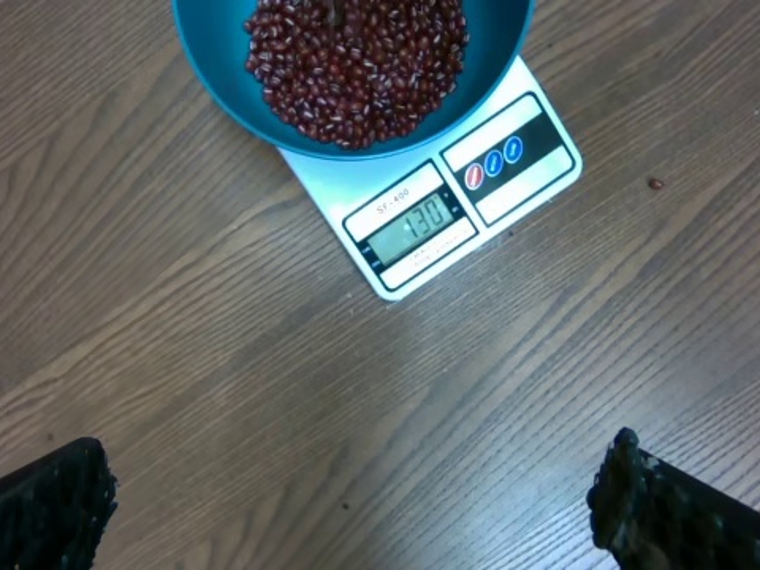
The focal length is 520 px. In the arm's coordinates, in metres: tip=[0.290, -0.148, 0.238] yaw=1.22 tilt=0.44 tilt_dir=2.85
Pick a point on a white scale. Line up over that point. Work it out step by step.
White scale: at (415, 206)
Where the gripper would land: (372, 332)
Offset right in the picture ≈ 0.027 m
Offset up in the picture ≈ 0.081 m
Picture right, in the arm's axes = (cos(yaw), sin(yaw)) = (cos(1.22), sin(1.22)) = (0.344, 0.939)
Picture up, in the arm's axes = (-sin(yaw), cos(yaw)) = (-0.939, 0.344)
Move = offset right * picture right + offset up * picture up = 0.027 * (0.344, 0.939) + 0.081 * (-0.939, 0.344) = (-0.067, 0.053) m
Goal = tip + move = (0.290, -0.148) + (-0.067, 0.053) = (0.223, -0.095) m
Length of the move = sqrt((-0.067)^2 + 0.053^2) = 0.085 m
Lined up before the move (within 0.02 m)? 0.085 >= 0.02, so no
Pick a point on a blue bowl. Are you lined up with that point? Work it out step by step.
Blue bowl: at (211, 49)
Where the gripper would land: (372, 332)
Offset right in the picture ≈ -0.083 m
Offset up in the picture ≈ 0.152 m
Picture right, in the arm's axes = (cos(yaw), sin(yaw)) = (cos(1.22), sin(1.22)) = (0.344, 0.939)
Picture up, in the arm's axes = (-sin(yaw), cos(yaw)) = (-0.939, 0.344)
Move = offset right * picture right + offset up * picture up = -0.083 * (0.344, 0.939) + 0.152 * (-0.939, 0.344) = (-0.171, -0.026) m
Goal = tip + move = (0.290, -0.148) + (-0.171, -0.026) = (0.119, -0.174) m
Length of the move = sqrt((-0.171)^2 + (-0.026)^2) = 0.173 m
Lined up (within 0.02 m)? 0.173 >= 0.02, so no
